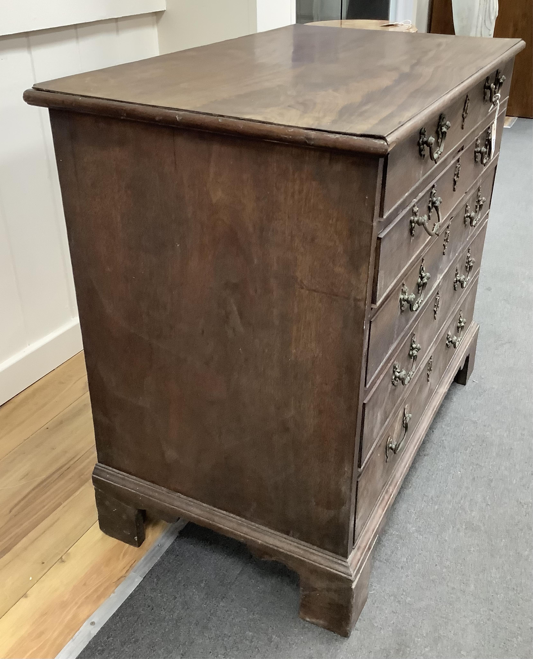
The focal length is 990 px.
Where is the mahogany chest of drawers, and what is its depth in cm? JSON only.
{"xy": [277, 279], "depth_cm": 152.3}
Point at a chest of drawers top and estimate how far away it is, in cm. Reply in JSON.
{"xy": [295, 84], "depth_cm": 160.7}
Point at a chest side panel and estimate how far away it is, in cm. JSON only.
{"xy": [222, 315], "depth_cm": 160.0}
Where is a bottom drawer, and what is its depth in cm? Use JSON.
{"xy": [410, 406], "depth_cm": 193.9}
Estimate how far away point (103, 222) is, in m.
1.628
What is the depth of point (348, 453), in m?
1.606
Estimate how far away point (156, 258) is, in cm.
161.0
